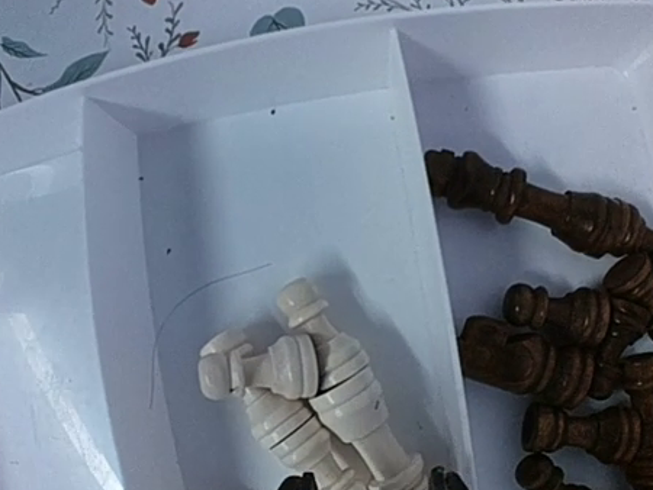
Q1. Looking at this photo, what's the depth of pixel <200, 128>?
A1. Its depth is about 5.6 in.

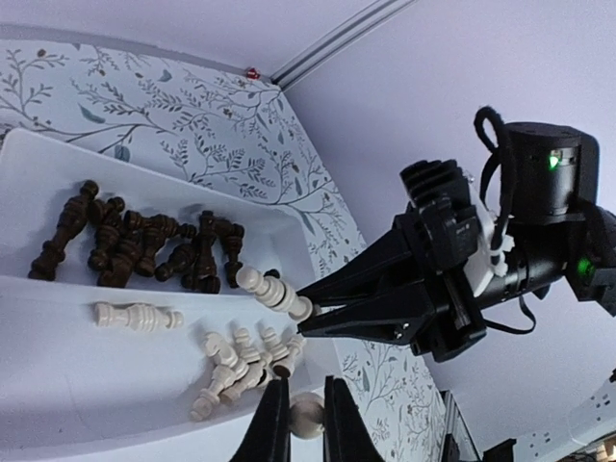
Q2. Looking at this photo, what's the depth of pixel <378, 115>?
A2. Its depth is about 21.5 in.

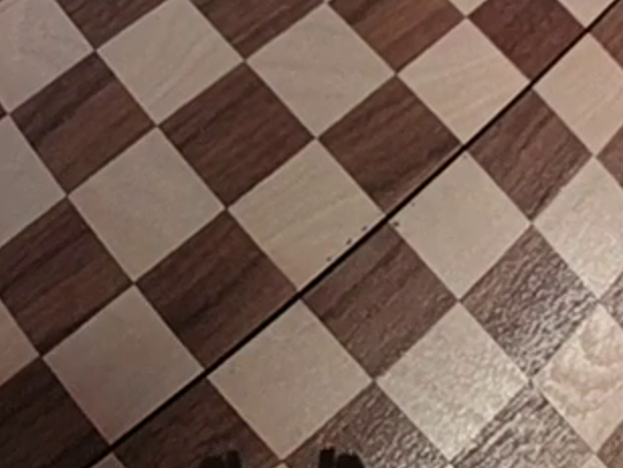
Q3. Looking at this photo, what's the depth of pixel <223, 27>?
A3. Its depth is about 7.4 in.

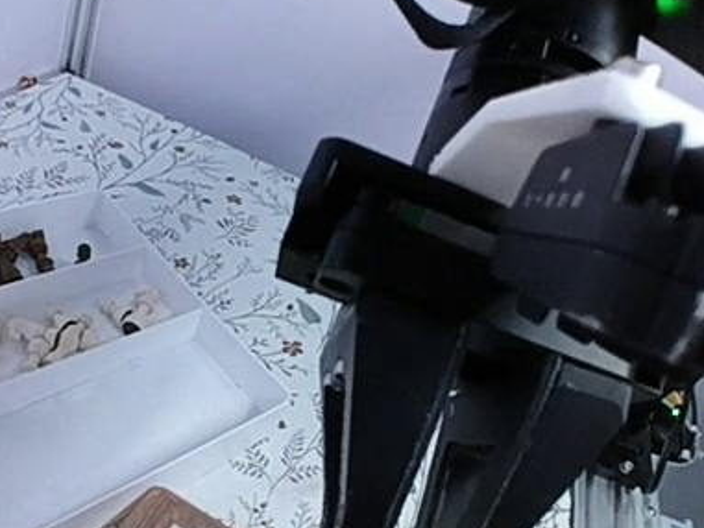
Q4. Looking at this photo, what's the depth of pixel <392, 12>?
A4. Its depth is about 25.8 in.

